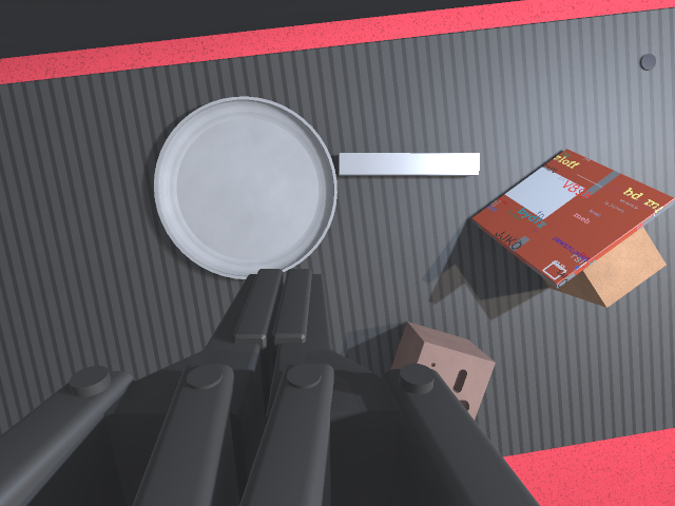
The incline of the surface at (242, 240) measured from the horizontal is 0 degrees.
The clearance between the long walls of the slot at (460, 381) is 1 centimetre.
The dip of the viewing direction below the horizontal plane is 82 degrees.
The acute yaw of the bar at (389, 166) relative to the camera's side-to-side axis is 0 degrees.
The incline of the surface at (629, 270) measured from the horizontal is 0 degrees.
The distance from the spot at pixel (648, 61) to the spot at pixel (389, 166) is 34 centimetres.
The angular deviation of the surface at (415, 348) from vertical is 0 degrees.
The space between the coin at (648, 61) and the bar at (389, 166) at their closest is 23 centimetres.
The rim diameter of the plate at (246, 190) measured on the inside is 20 centimetres.
